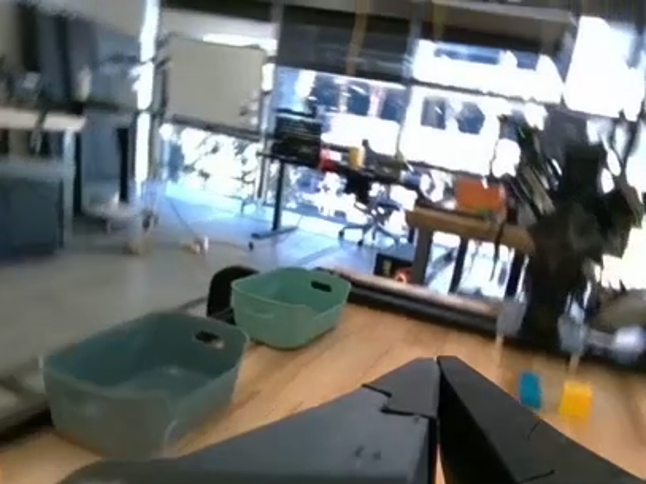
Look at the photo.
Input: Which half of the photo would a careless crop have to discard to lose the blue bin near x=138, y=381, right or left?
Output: Left.
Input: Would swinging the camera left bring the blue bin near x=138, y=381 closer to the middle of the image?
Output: Yes.
